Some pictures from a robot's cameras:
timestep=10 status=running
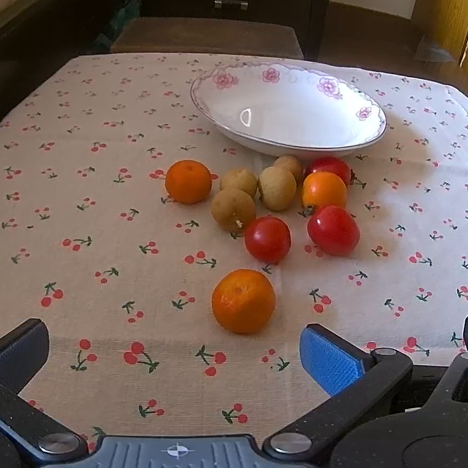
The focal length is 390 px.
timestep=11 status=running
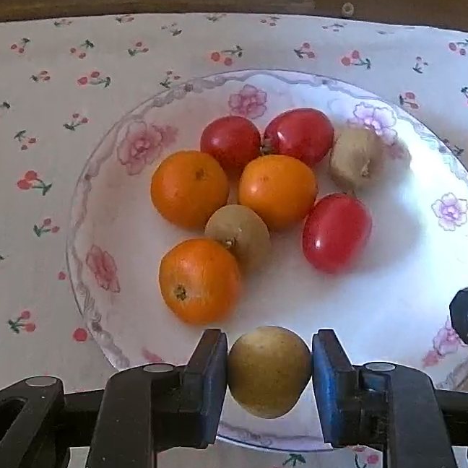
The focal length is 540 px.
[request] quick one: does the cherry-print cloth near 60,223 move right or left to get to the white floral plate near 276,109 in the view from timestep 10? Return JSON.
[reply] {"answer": "right"}
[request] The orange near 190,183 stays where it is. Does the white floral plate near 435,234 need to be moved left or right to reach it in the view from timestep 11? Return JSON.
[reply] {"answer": "left"}
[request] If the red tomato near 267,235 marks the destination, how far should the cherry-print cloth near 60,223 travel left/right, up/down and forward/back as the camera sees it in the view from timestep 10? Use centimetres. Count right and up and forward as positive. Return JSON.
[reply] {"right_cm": 13.6, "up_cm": -0.8, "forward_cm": -3.2}
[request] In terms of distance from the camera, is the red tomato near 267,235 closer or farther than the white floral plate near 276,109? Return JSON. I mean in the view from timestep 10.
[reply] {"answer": "closer"}
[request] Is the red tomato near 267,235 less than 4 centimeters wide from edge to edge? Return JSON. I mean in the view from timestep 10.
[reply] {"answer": true}
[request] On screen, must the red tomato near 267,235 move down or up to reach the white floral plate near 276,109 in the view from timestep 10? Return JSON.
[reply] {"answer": "up"}
